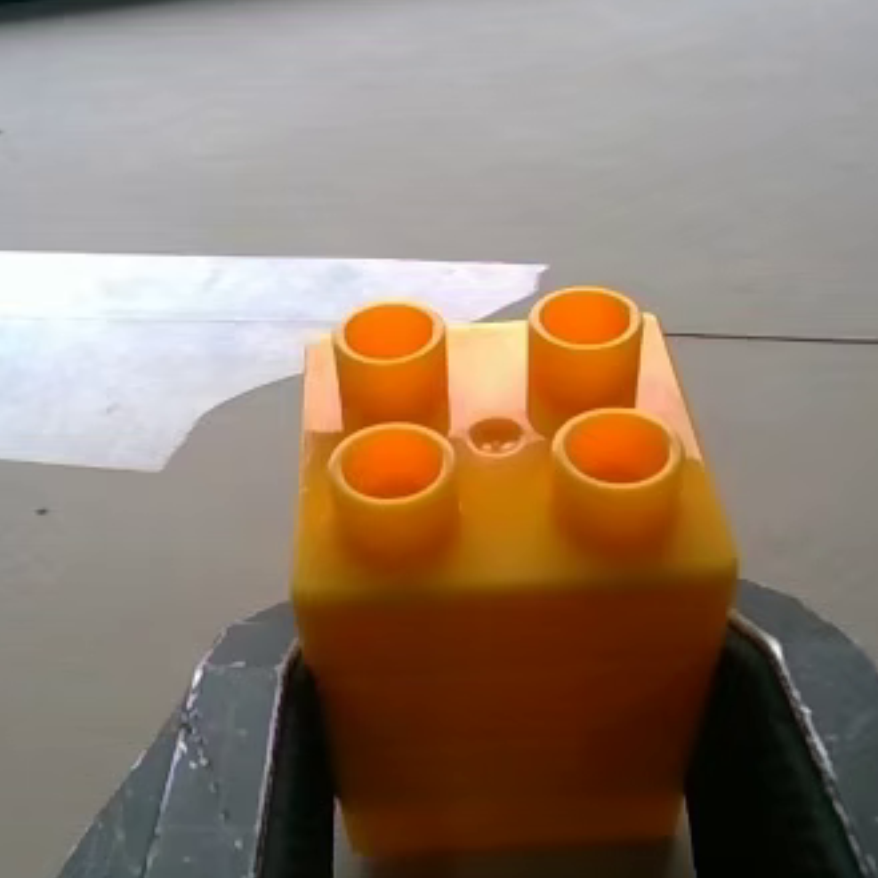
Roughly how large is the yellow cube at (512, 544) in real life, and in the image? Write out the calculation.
Physical size ≈ 4.9 cm
Edges: (497, 324), (533, 848)
Apparent size = √((533 − 497)² + (848 − 324)²) = 525 px
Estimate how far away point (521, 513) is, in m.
0.078
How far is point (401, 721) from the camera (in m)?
0.084
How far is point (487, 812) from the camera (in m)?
0.097
